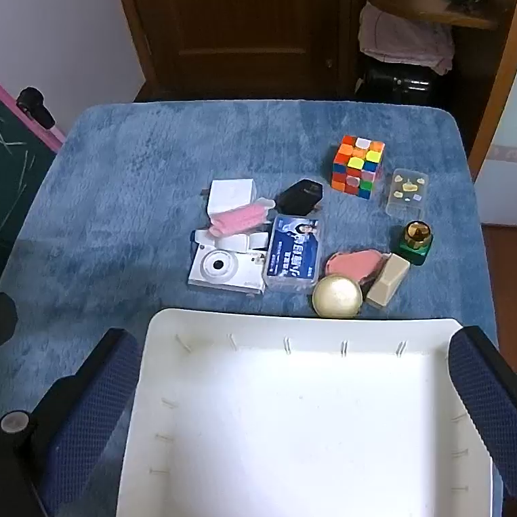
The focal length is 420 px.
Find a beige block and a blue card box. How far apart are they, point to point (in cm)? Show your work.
Beige block: at (387, 278), depth: about 43.2 cm
Blue card box: at (294, 253), depth: about 46.5 cm
Offset in the image plane: about 10.2 cm
Depth offset = 46.5 - 43.2 = 3.3 cm
Straight-line distance = sqrt(offset in the image plane^2 + depth offset^2) = sqrt(10.2^2 + 3.3^2) = 10.7 cm
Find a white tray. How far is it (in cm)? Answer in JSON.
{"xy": [167, 484], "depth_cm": 35.0}
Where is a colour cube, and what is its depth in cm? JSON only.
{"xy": [358, 167], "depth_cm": 50.7}
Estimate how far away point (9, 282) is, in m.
0.492
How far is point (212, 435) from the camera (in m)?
0.382
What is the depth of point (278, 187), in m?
0.560
